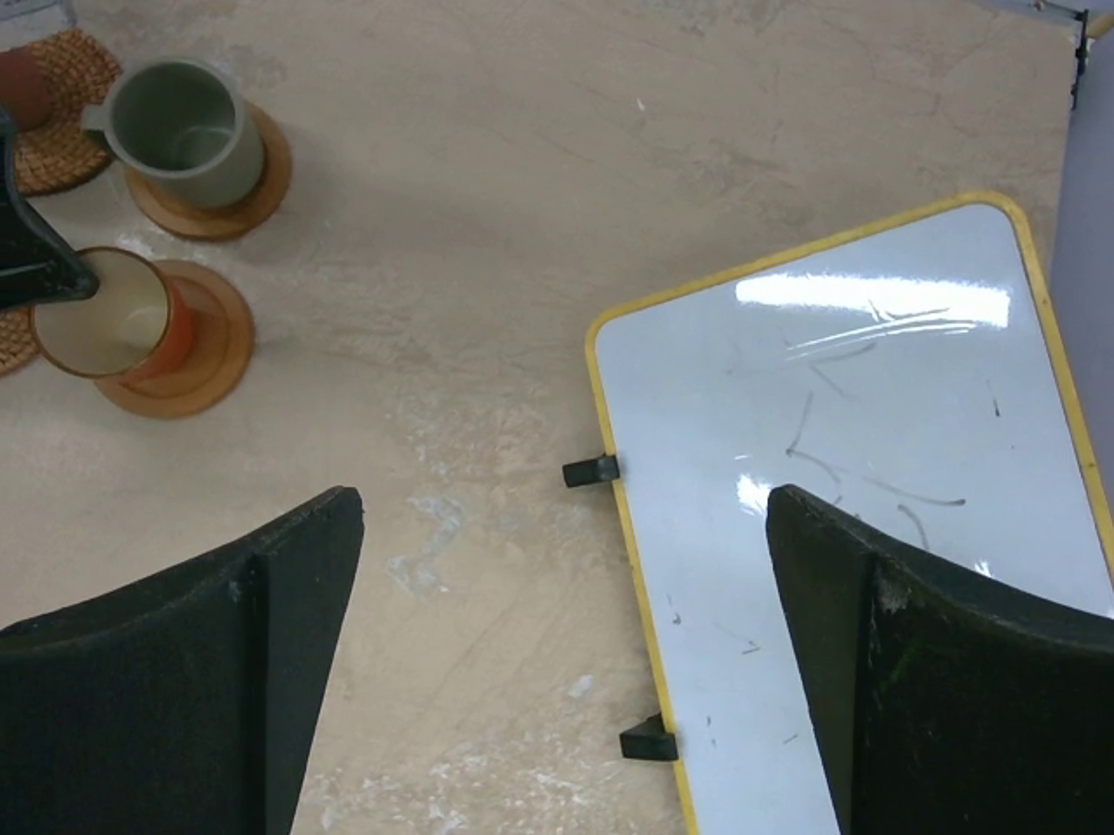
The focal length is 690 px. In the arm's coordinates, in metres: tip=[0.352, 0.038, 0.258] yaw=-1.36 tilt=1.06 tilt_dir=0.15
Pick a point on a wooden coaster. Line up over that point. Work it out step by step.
Wooden coaster: at (183, 392)
Going straight down, the gripper lands at: (527, 525)
Offset right in the picture ≈ -0.190 m
Offset up in the picture ≈ 0.072 m
Picture right, in the arm's axes = (cos(yaw), sin(yaw)) = (cos(-1.36), sin(-1.36)) = (0.209, -0.978)
Picture up, in the arm's axes = (-sin(yaw), cos(yaw)) = (0.978, 0.209)
Move = offset right × picture right + offset up × picture up = -0.190 × (0.209, -0.978) + 0.072 × (0.978, 0.209) = (0.031, 0.201) m
New position = tip + move = (0.352, 0.038) + (0.031, 0.201) = (0.383, 0.239) m
Distance to move = √(0.031² + 0.201²) = 0.203 m
Lined up before the move (within 0.02 m)? 0.203 ≥ 0.02, so no
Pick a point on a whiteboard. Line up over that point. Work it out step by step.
Whiteboard: at (867, 369)
Going straight down, the gripper lands at: (527, 525)
Offset right in the picture ≈ 0.153 m
Offset up in the picture ≈ 0.068 m
Picture right, in the arm's axes = (cos(yaw), sin(yaw)) = (cos(-1.36), sin(-1.36)) = (0.209, -0.978)
Picture up, in the arm's axes = (-sin(yaw), cos(yaw)) = (0.978, 0.209)
Move = offset right × picture right + offset up × picture up = 0.153 × (0.209, -0.978) + 0.068 × (0.978, 0.209) = (0.098, -0.135) m
New position = tip + move = (0.352, 0.038) + (0.098, -0.135) = (0.450, -0.097) m
Distance to move = √(0.098² + (-0.135)²) = 0.167 m
Lined up before the move (within 0.02 m)? 0.167 ≥ 0.02, so no
